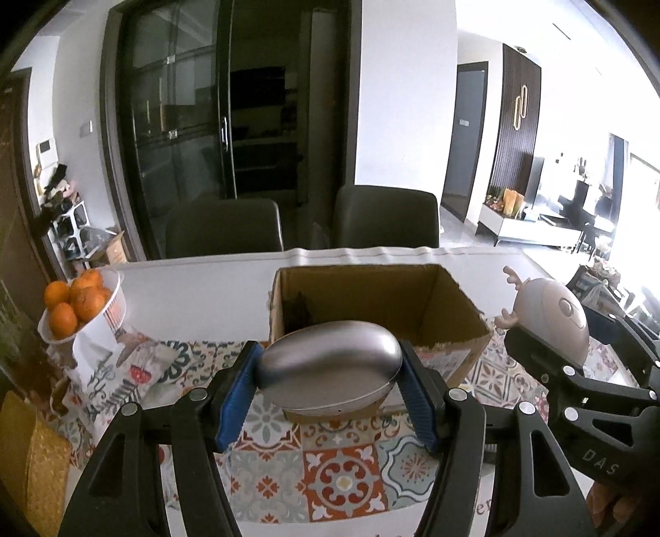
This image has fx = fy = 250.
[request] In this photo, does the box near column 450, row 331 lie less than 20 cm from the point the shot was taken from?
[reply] no
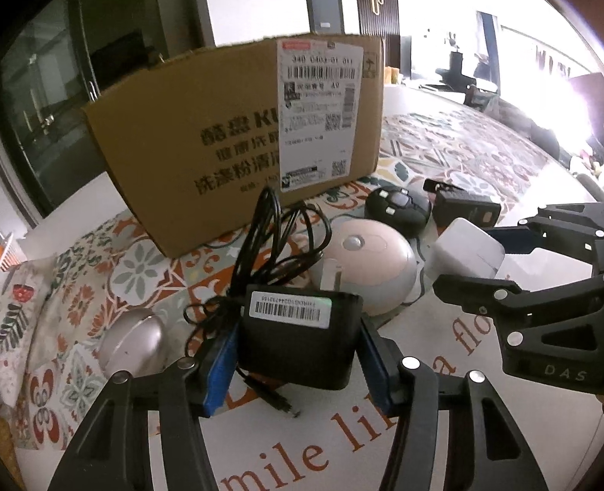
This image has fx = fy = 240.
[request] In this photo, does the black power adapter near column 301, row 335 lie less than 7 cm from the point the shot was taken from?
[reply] no
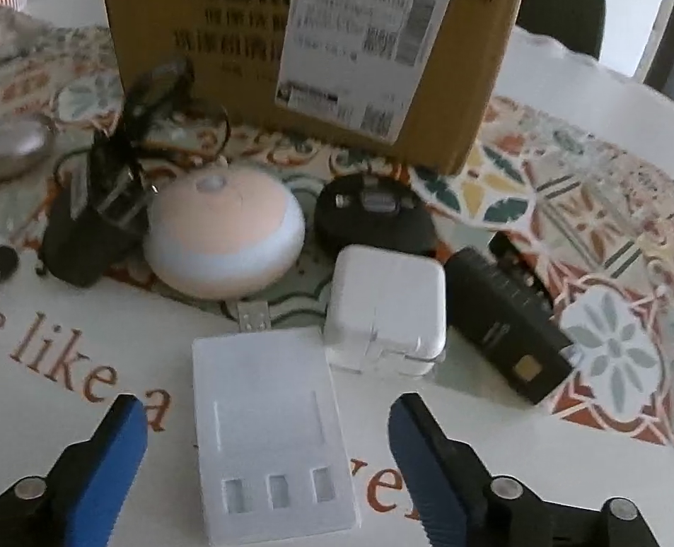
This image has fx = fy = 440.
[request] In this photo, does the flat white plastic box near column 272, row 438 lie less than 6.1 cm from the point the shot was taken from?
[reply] no
